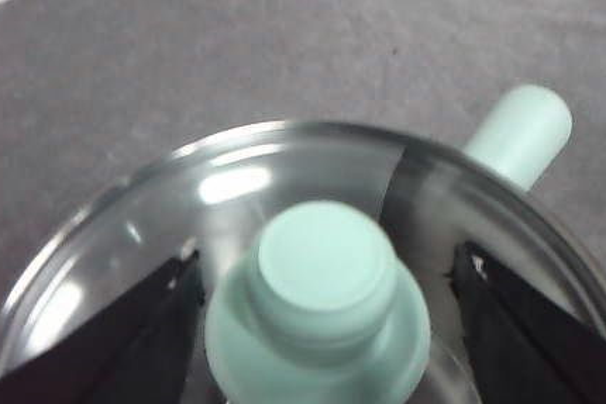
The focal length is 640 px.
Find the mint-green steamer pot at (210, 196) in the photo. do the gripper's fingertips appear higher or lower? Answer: In the photo, the gripper's fingertips appear lower than the mint-green steamer pot at (210, 196).
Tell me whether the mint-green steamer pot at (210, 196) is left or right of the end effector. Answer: The mint-green steamer pot at (210, 196) is positioned to the gripper's left.
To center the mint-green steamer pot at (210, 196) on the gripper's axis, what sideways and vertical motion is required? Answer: The alignment correction needed for the mint-green steamer pot at (210, 196) in the gripper's frame is 1.6 inches to the left and 1.1 inches down.
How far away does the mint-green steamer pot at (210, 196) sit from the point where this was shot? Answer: The mint-green steamer pot at (210, 196) lies at roughly 8.2 inches from the camera.
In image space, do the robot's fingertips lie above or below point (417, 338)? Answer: The robot's fingertips appear above point (417, 338) in the image.
